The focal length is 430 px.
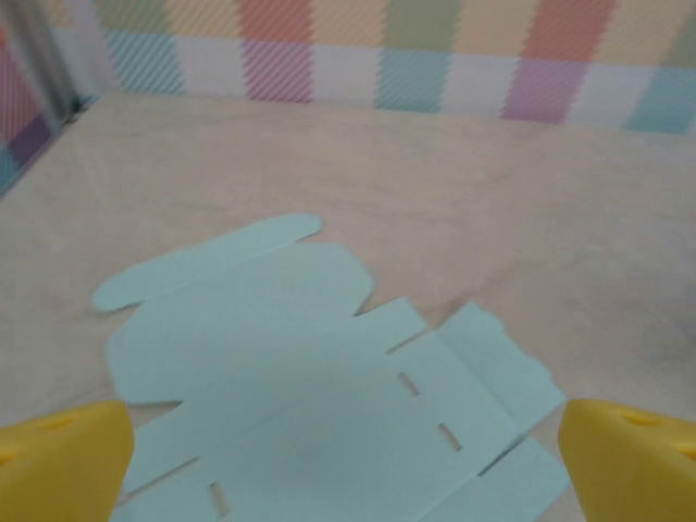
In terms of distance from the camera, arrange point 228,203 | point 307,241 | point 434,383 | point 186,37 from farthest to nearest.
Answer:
point 186,37 → point 228,203 → point 307,241 → point 434,383

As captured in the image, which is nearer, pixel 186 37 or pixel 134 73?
pixel 186 37

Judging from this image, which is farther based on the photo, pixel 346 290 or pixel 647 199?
pixel 647 199

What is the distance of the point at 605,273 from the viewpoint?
39.5 cm

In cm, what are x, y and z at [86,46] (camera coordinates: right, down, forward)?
(-32.9, -27.9, 54.4)

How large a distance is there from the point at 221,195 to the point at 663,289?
1.422ft

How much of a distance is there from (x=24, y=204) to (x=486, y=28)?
0.546m

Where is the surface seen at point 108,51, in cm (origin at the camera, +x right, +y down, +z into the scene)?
(-30.3, -27.4, 54.9)

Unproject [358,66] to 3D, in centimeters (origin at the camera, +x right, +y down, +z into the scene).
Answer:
(2.1, -25.2, 54.9)

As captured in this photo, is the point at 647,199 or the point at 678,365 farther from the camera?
the point at 647,199

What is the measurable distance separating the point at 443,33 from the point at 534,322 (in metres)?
0.368

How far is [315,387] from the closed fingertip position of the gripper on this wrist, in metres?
0.220

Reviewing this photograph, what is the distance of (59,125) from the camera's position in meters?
0.586

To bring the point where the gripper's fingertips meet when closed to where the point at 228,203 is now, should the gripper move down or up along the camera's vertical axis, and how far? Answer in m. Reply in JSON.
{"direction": "up", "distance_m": 0.095}

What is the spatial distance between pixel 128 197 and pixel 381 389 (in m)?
0.320

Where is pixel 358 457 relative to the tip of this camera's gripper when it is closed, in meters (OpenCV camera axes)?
(0.010, 0.091, 0.182)

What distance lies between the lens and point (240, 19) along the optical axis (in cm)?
51.3

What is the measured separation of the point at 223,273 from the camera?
373 mm

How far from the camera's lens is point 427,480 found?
0.267m

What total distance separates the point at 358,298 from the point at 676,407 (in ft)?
0.814

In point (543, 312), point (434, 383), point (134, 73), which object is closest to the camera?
point (434, 383)

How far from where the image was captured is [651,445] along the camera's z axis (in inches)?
2.70

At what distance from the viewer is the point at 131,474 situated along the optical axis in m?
0.260

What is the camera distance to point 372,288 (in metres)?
0.369

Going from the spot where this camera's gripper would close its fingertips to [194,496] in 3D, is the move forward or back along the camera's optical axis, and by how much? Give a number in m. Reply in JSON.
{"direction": "forward", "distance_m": 0.161}

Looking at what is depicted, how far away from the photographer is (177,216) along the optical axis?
16.48 inches

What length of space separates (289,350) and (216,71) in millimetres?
417
